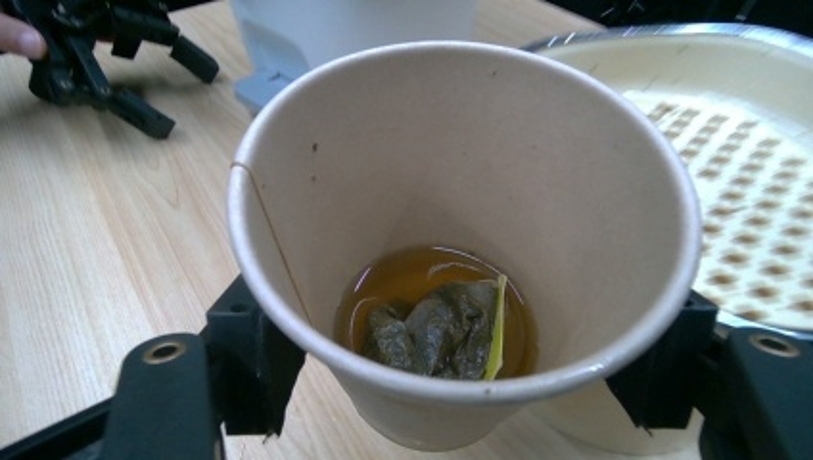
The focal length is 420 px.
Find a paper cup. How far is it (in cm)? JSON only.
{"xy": [461, 192], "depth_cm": 12.3}
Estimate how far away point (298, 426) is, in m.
0.196
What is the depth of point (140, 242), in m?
0.267
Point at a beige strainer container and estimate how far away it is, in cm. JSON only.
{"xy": [758, 192], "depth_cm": 14.9}
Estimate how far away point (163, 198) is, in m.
0.293
